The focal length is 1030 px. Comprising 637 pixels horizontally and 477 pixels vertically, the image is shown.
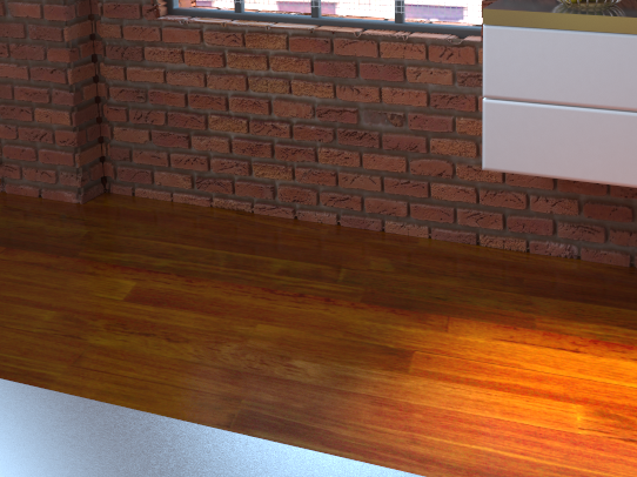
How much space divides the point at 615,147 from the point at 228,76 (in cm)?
147

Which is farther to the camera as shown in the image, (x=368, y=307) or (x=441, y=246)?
(x=441, y=246)

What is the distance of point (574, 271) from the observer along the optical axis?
324 centimetres

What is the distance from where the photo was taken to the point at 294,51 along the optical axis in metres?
3.50

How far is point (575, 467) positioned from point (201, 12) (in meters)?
2.12

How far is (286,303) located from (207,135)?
92 centimetres

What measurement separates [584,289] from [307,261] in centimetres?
89

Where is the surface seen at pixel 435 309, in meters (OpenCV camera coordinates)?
(0.34, 0.20, 3.06)

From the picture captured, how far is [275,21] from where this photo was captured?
11.7 ft

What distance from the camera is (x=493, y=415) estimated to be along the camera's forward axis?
2550mm

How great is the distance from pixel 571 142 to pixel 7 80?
2.20 m

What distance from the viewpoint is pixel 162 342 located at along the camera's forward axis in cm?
297

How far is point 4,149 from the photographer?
4.06 meters

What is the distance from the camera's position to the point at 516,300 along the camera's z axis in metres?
3.09

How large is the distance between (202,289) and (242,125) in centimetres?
71

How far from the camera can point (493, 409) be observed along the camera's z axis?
257 cm

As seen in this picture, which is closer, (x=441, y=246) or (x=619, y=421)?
(x=619, y=421)

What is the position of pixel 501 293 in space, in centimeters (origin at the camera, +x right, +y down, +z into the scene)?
(55, 16, 313)

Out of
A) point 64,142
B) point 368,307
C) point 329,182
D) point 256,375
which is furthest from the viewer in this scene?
point 64,142

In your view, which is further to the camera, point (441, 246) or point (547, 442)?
point (441, 246)

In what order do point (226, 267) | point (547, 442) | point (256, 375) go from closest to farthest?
point (547, 442)
point (256, 375)
point (226, 267)

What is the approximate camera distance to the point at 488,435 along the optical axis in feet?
8.12

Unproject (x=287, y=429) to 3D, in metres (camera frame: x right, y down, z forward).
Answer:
(-0.07, 0.44, 2.55)
